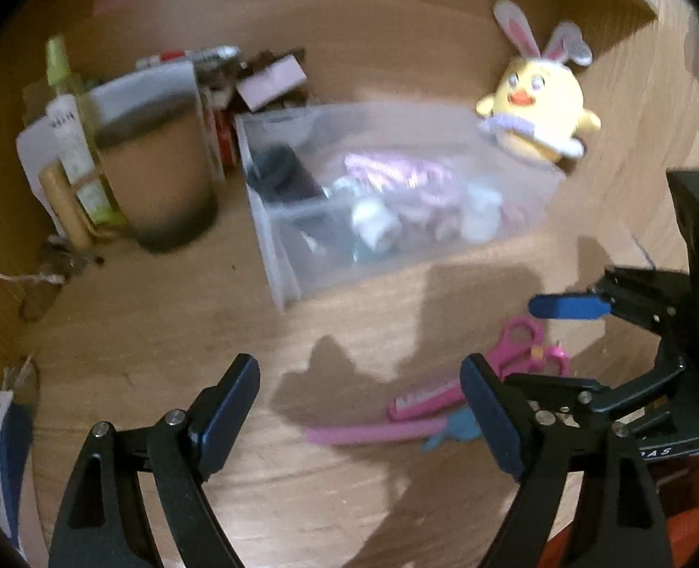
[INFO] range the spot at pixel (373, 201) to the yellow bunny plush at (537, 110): 0.345 m.
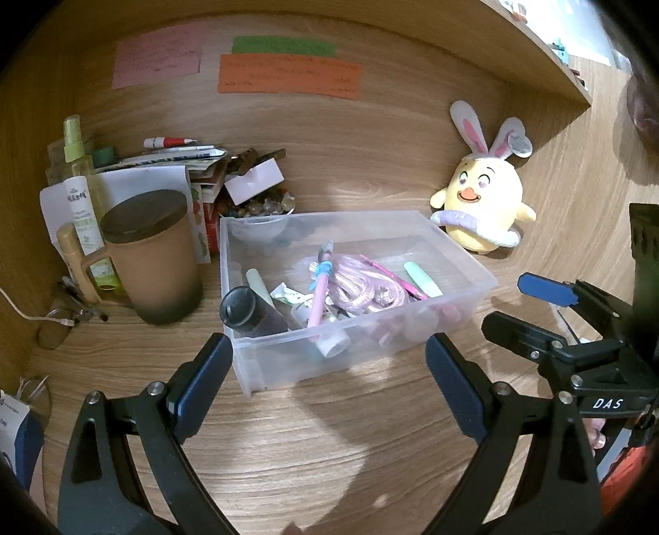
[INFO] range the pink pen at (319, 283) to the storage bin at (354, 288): 0.037 m.
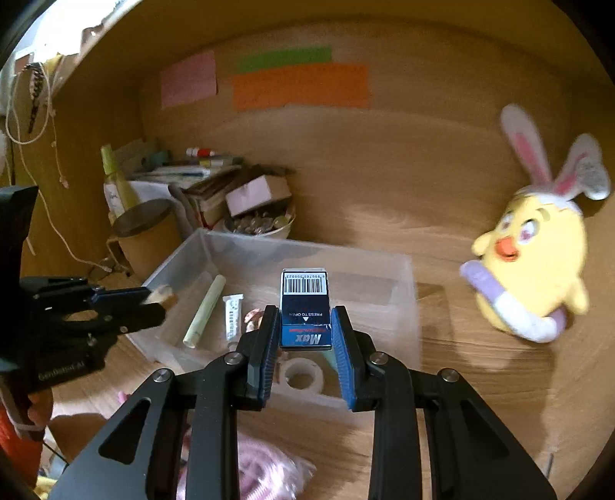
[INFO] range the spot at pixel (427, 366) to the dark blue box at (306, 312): 0.173 m.
